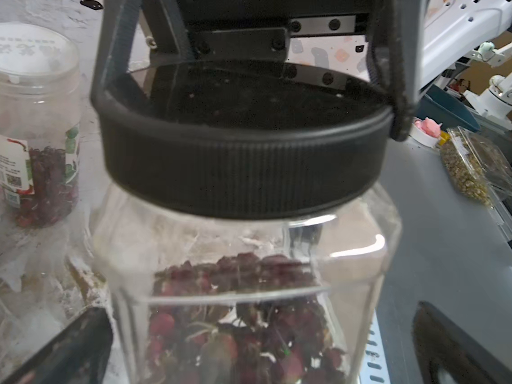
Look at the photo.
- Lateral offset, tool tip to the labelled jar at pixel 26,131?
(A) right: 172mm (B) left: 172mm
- (B)
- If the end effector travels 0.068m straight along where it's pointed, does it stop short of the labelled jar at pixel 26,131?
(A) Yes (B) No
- (A)
